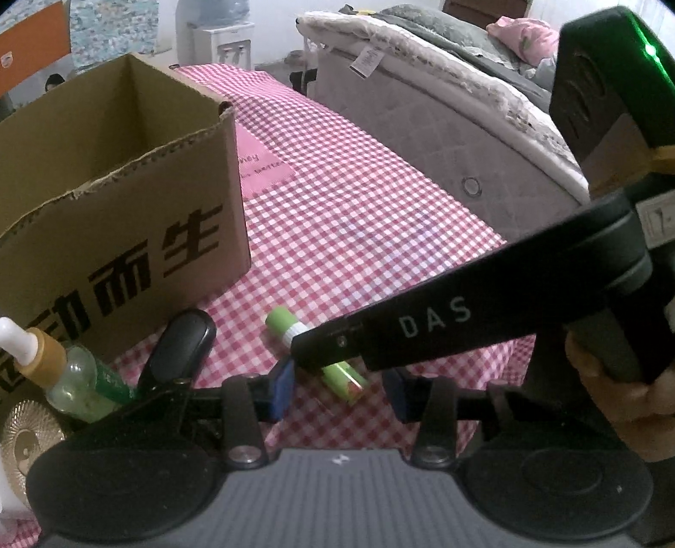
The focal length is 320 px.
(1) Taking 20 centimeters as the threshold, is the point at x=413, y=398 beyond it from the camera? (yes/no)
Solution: no
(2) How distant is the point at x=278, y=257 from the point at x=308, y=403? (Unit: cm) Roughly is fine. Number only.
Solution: 10
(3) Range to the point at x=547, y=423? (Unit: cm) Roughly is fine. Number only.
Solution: 6
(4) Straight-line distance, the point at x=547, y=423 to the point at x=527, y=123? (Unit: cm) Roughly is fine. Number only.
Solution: 45
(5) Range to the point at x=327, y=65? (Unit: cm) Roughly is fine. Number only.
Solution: 60
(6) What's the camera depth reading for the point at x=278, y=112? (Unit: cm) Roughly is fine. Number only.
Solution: 32
